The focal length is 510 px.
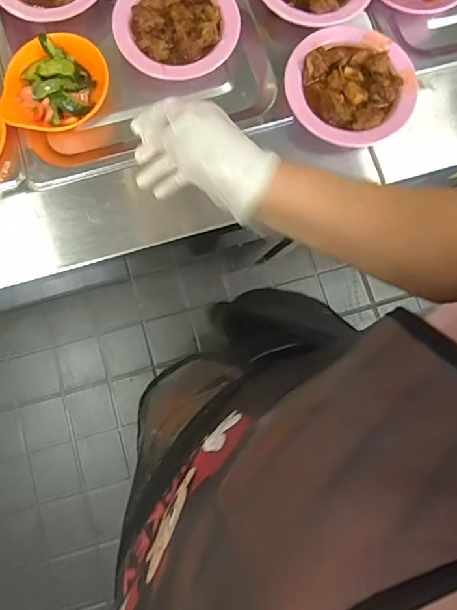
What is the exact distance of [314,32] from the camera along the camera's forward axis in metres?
0.549

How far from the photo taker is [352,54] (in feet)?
1.826

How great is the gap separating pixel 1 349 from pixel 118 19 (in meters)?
0.949

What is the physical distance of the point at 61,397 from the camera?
1246 mm

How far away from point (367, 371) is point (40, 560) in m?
1.210

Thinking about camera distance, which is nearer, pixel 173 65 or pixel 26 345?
pixel 173 65

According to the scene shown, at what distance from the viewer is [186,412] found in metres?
0.426

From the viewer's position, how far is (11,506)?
3.982 feet

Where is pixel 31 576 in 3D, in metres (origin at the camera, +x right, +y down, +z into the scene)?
(-0.445, 0.598, 1.198)

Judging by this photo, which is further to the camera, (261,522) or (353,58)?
(353,58)

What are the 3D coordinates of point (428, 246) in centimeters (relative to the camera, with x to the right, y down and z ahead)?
(12.9, -4.1, 34.8)

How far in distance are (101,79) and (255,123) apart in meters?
0.184

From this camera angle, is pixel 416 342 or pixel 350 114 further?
pixel 350 114

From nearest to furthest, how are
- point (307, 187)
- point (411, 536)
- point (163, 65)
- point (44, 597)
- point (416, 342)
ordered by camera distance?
point (411, 536)
point (416, 342)
point (307, 187)
point (163, 65)
point (44, 597)

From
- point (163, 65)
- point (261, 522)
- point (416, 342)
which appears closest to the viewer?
point (261, 522)

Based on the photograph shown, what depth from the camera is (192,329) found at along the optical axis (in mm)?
1319

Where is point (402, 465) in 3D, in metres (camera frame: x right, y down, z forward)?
(0.060, 0.055, 0.200)

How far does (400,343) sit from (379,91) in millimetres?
406

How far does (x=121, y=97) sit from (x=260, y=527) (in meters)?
0.520

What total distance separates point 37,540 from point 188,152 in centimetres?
113.6

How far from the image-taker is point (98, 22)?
57.0 cm

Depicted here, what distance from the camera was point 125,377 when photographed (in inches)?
50.51

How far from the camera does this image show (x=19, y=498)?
47.98 inches
